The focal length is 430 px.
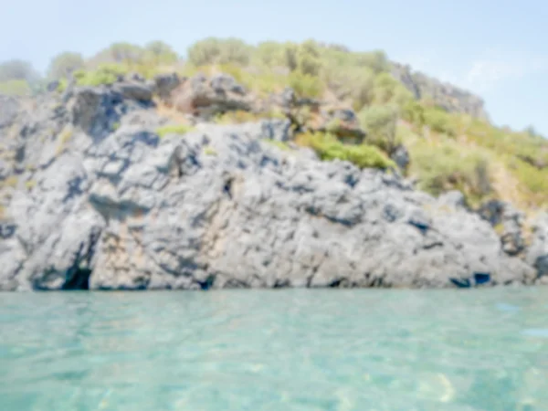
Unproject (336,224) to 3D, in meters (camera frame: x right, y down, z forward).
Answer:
(2.31, 0.69, 15.78)

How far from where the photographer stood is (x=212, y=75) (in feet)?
76.5

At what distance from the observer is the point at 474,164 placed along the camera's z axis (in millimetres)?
25719

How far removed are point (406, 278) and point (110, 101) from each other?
14.8 m

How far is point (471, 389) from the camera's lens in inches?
157

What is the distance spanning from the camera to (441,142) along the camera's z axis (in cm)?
3094

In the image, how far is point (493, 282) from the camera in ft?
55.2

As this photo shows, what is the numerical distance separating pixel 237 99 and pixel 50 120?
9886mm

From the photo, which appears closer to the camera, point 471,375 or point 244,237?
point 471,375

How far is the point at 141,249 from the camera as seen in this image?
580 inches

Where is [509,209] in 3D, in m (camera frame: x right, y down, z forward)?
(12.67, 0.22, 23.00)

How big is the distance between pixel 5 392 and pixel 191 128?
15145 millimetres

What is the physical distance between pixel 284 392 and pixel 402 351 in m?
2.02

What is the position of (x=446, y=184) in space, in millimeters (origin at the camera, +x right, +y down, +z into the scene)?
(10398, -1296, 25781)

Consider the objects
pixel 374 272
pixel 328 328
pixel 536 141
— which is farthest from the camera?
pixel 536 141

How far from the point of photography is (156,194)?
15.3 meters

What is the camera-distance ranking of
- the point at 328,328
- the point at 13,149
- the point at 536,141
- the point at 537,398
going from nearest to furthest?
the point at 537,398
the point at 328,328
the point at 13,149
the point at 536,141

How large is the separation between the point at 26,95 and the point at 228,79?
14729mm

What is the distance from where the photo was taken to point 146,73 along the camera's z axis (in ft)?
73.5

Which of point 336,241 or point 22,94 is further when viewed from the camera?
point 22,94

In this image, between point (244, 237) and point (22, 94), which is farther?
point (22, 94)

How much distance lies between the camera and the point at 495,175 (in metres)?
28.2

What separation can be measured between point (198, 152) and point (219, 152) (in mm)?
850
